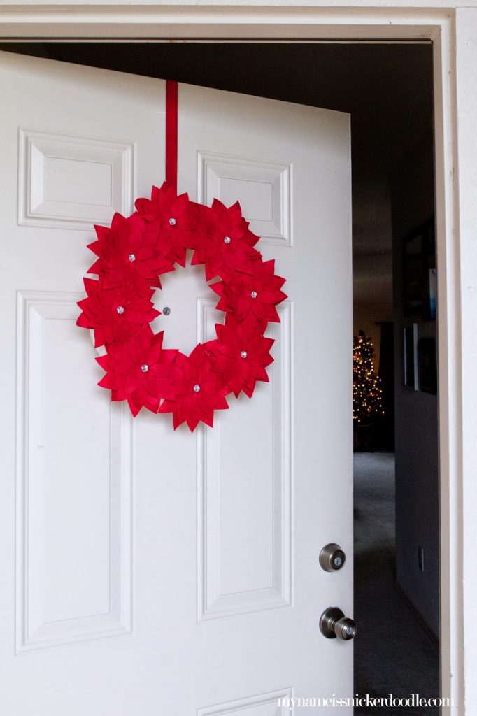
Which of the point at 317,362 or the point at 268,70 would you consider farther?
the point at 268,70

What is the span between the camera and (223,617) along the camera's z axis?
104 cm

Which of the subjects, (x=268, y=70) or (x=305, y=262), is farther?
(x=268, y=70)

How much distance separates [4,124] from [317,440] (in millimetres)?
828

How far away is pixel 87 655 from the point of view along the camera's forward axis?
0.95 m

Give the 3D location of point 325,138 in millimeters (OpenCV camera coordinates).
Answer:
(184, -466, 1141)

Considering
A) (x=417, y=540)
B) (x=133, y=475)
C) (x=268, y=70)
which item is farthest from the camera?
(x=417, y=540)

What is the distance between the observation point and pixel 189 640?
1.01 metres

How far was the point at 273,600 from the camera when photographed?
3.56 feet

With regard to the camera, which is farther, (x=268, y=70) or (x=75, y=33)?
(x=268, y=70)

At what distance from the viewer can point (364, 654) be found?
8.54 ft

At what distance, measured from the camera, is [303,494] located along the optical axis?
111 cm

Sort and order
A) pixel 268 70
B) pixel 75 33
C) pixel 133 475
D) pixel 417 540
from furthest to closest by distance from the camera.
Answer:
pixel 417 540 → pixel 268 70 → pixel 133 475 → pixel 75 33

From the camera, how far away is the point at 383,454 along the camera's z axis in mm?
9453

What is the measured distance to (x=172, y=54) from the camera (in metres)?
1.97

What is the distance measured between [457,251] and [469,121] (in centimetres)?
19

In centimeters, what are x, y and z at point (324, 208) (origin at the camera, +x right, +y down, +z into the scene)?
(18, -32, 114)

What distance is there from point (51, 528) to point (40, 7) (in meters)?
0.82

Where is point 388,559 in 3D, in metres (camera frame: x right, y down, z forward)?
(1.08, 1.45, 3.89)

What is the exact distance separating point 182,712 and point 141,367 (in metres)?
0.65

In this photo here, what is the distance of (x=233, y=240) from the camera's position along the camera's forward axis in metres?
1.02

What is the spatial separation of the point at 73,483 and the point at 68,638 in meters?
0.27

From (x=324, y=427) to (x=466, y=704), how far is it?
20.6 inches
